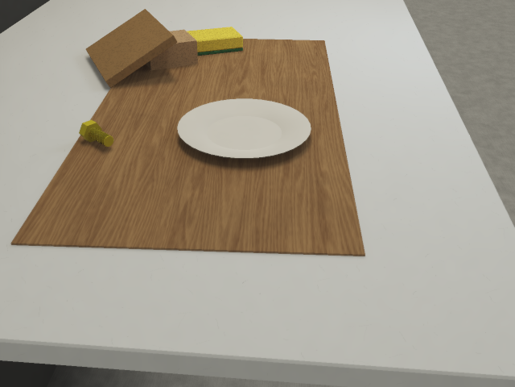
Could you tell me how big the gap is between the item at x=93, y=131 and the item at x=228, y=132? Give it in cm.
around 9 cm
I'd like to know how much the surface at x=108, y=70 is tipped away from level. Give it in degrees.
around 27 degrees
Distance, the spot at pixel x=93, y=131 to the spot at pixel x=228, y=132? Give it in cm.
around 18 cm
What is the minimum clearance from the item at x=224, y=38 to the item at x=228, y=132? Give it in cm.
around 24 cm
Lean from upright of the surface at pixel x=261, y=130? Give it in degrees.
around 90 degrees
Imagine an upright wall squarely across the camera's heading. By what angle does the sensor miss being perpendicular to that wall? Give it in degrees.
around 57 degrees
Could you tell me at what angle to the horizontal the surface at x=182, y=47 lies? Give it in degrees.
around 90 degrees
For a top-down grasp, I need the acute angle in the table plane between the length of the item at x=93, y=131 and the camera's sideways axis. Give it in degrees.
around 43 degrees
